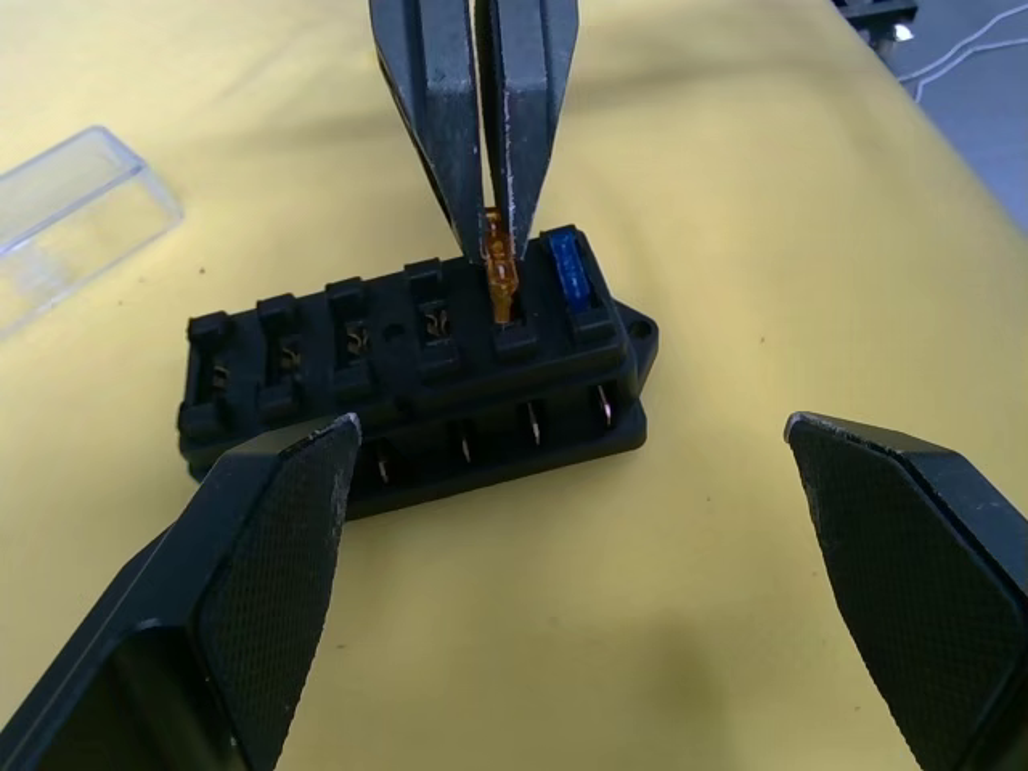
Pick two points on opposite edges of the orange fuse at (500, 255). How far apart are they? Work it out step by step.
True size ≈ 2.3 cm
Endpoints: (496, 206), (506, 324)
Size in the image = √((506 - 496)² + (324 - 206)²) = 118 px
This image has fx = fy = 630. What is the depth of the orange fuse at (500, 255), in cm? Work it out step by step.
Distance = focal length · true size / size in the image = 630 · 2.3 / 118 = 12.3 cm
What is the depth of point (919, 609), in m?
0.068
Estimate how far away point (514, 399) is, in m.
0.125
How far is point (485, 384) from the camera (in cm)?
12.4
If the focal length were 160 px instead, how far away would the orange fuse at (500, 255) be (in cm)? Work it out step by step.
Distance = focal length · true size / size in the image = 160 · 2.3 / 118 = 3.1 cm
